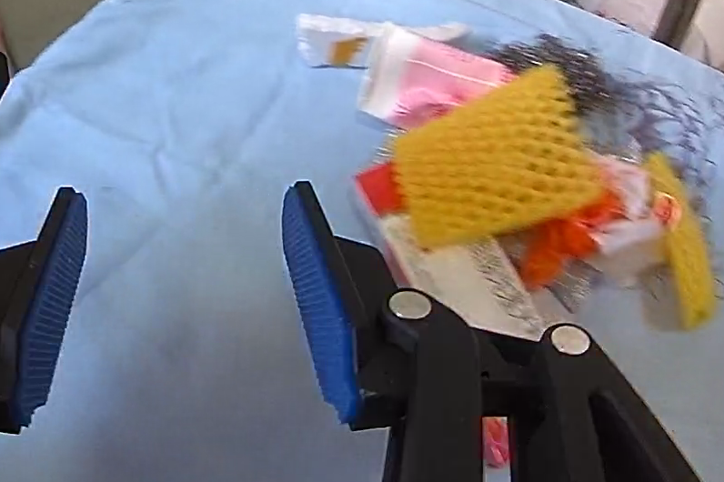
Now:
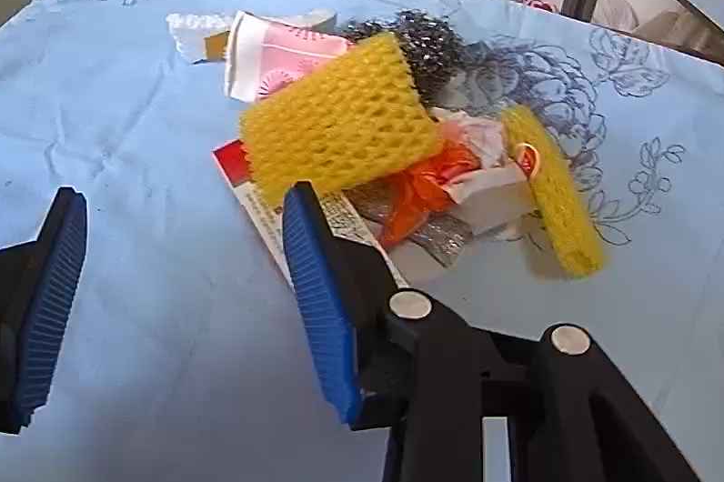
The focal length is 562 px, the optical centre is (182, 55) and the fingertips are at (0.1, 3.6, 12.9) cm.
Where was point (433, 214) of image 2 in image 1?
[573, 260]
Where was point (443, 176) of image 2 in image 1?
[592, 224]
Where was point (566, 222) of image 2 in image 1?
[696, 279]
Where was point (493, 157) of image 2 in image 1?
[638, 207]
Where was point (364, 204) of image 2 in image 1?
[504, 244]
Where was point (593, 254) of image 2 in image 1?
[709, 310]
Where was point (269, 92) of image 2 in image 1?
[411, 113]
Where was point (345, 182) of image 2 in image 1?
[502, 226]
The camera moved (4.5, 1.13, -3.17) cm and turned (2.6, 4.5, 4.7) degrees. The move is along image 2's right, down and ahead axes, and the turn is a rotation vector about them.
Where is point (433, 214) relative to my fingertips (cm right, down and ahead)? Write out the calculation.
Match in image 1: (573, 260)
Lens distortion: too large to triangulate
Estimated depth ≈ 23.0 cm
Right of the camera ≈ 11.4 cm
Down from the camera ≈ 7.2 cm
From the fingertips = (right, down, depth) - fingertips = (11.4, 7.2, 23.0) - (0.1, 3.6, 12.9) = (11.3, 3.6, 10.1) cm
Between the fingers? no
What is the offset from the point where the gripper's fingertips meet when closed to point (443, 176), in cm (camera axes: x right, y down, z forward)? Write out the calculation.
Match in image 1: (592, 224)
Lens distortion: too large to triangulate
Estimated depth ≈ 21.1 cm
Right of the camera ≈ 10.8 cm
Down from the camera ≈ 5.0 cm
From the fingertips = (right, down, depth) - fingertips = (10.8, 5.0, 21.1) - (0.1, 3.6, 12.9) = (10.7, 1.4, 8.2) cm
Between the fingers? no
